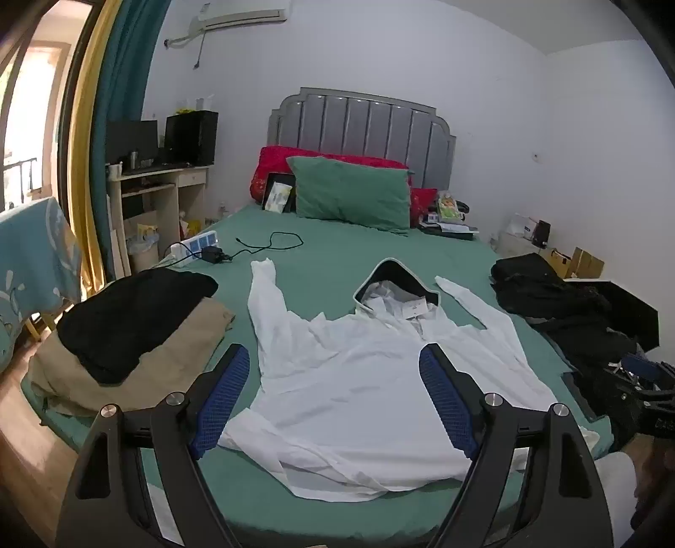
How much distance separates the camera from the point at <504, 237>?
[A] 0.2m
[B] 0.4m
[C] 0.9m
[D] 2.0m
[D] 2.0m
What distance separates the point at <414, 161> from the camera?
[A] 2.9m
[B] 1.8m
[B] 1.8m
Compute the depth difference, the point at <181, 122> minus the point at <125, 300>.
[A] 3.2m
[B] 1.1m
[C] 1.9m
[B] 1.1m
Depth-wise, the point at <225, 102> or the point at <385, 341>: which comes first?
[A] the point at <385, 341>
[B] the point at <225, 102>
[A] the point at <385, 341>
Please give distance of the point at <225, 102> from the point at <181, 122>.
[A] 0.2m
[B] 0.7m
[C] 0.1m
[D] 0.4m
[D] 0.4m
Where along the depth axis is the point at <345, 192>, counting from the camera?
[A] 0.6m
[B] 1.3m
[B] 1.3m
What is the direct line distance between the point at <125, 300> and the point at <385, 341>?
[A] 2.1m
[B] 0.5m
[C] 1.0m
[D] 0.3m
[B] 0.5m
